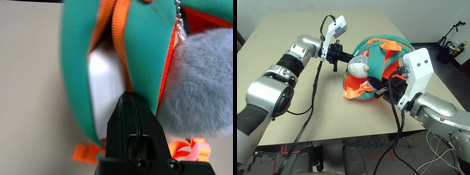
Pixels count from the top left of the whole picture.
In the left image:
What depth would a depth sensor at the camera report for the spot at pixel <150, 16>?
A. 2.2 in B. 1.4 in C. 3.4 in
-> C
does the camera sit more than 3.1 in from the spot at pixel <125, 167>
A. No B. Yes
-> A
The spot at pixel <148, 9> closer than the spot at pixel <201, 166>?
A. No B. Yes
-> A
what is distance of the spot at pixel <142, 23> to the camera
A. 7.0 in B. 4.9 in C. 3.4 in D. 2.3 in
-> C
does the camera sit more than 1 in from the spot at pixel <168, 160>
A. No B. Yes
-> B
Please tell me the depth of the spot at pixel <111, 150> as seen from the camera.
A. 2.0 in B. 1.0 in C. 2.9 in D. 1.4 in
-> C
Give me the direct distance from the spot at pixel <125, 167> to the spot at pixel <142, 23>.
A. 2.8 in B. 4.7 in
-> A
